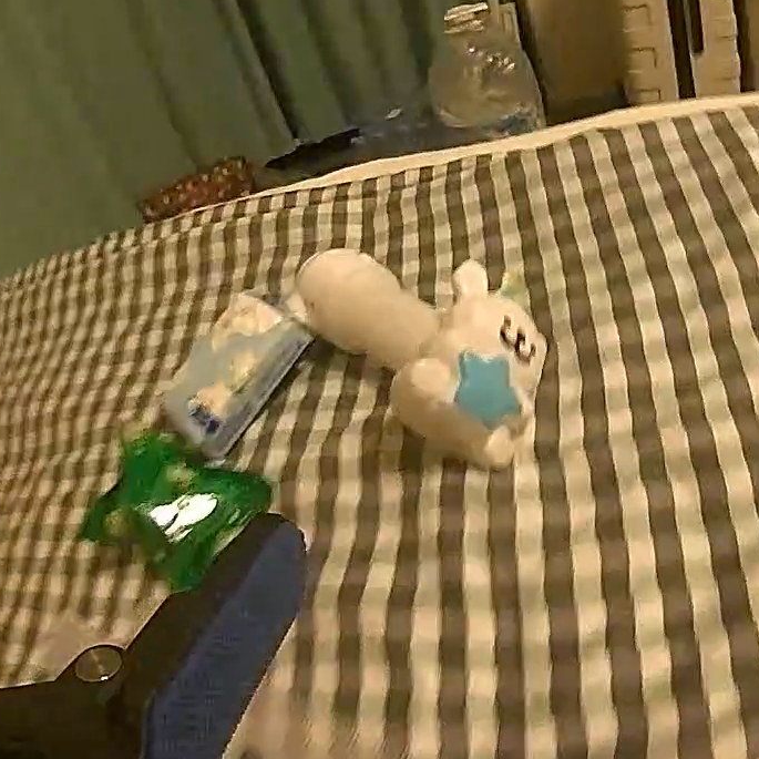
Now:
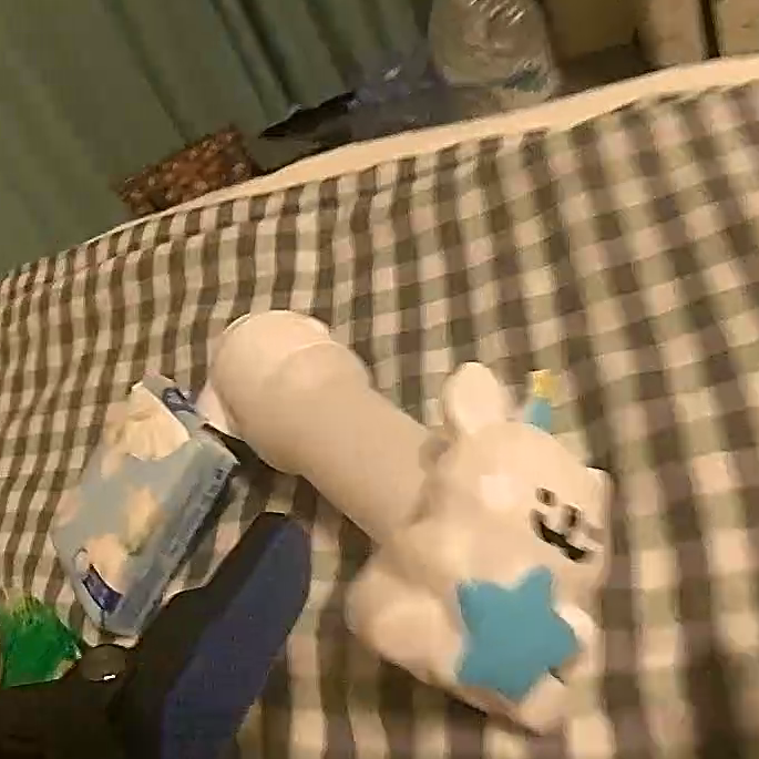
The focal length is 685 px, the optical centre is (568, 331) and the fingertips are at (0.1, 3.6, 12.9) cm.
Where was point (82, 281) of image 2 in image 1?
[174, 243]
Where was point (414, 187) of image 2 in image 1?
[432, 185]
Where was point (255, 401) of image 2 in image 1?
[328, 298]
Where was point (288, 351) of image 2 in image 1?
[352, 269]
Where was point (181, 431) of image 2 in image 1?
[276, 316]
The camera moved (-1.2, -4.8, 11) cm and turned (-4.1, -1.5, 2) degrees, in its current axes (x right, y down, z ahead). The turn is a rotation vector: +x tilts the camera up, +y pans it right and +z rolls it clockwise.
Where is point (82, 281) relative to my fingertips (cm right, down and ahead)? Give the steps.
In image 1: (174, 243)
Lens distortion: too large to triangulate
Depth ≈ 25.3 cm
Right of the camera ≈ -22.1 cm
Down from the camera ≈ -2.3 cm
From the fingertips = (right, down, depth) - fingertips = (-22.1, -2.3, 25.3) - (0.1, 3.6, 12.9) = (-22.2, -5.9, 12.4) cm
Would closing now pinch that exact spot? no
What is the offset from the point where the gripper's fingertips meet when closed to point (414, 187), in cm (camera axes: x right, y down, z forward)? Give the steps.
In image 1: (432, 185)
Lens distortion: small
Corrected for the turn = (432, 185) rotated by (4.1, 1.5, -2) degrees = (442, 138)
Parallax in y = 138 - 187 = -49 px
Pixels from centre = 138 - 331 = -193 px
Depth = (focal length × move down - pixels from centre × move ahead) / parallax = (685 × (-4.8) - (-193) × 11) / (-49) = (-3288 - (-2123)) / (-49) = -1165 / (-49) = 23.8 cm
Right of the camera ≈ -5.5 cm
Down from the camera ≈ -5.2 cm
From the fingertips = (right, down, depth) - fingertips = (-5.5, -5.2, 23.8) - (0.1, 3.6, 12.9) = (-5.6, -8.8, 10.9) cm
Would closing now pinch that exact spot? no
